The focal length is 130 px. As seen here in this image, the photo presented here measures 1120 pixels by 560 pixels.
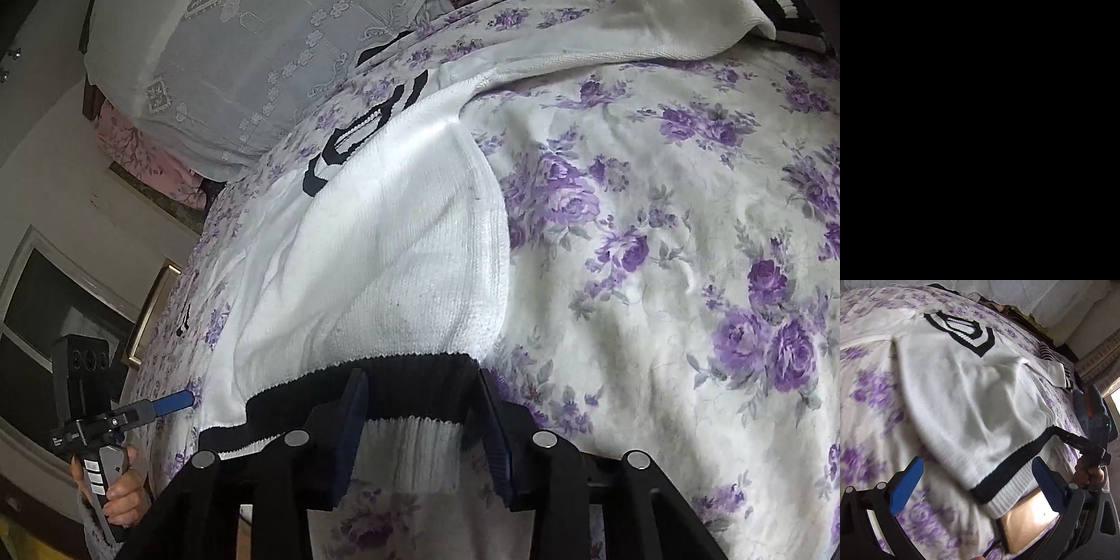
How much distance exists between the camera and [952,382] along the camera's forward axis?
192mm

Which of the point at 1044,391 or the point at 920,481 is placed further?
the point at 1044,391

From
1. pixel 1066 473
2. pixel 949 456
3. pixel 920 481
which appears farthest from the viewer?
pixel 1066 473

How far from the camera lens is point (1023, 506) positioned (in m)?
0.149

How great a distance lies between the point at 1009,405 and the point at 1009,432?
0.160 feet

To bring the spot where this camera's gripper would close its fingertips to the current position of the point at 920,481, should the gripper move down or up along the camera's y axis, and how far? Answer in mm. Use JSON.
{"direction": "down", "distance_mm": 28}

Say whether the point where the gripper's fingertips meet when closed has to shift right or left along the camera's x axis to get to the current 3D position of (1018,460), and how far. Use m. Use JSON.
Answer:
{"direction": "right", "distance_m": 0.061}

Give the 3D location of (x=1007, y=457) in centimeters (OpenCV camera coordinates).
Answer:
(3.9, 5.2, 17.7)

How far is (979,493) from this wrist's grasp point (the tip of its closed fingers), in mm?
48

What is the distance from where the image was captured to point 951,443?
0.152 meters

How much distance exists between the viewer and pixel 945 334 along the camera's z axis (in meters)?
0.245

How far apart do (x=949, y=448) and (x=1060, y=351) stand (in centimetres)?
112.8

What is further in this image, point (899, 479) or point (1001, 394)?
point (1001, 394)

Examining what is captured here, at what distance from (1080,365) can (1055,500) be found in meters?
0.968

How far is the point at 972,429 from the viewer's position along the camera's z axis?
0.174m

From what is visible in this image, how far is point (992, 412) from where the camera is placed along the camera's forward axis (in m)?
0.203

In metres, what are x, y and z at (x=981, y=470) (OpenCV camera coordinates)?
(0.002, 0.061, 0.151)

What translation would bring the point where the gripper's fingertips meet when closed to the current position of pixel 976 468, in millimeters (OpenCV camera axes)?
(-1, 21, 20)

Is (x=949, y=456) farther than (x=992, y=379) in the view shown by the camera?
No

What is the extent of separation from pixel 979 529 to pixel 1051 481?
11.0 cm

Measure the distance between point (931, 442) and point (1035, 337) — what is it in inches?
37.72

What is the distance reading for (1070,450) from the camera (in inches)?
12.11

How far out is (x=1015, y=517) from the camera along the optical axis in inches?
5.32

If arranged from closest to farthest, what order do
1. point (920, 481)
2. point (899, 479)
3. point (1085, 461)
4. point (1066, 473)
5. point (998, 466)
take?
point (899, 479), point (920, 481), point (998, 466), point (1085, 461), point (1066, 473)

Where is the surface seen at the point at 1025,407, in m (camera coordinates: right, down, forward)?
(0.092, -0.025, 0.256)

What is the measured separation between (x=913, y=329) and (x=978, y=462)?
0.905 feet

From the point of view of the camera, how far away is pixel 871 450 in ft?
0.322
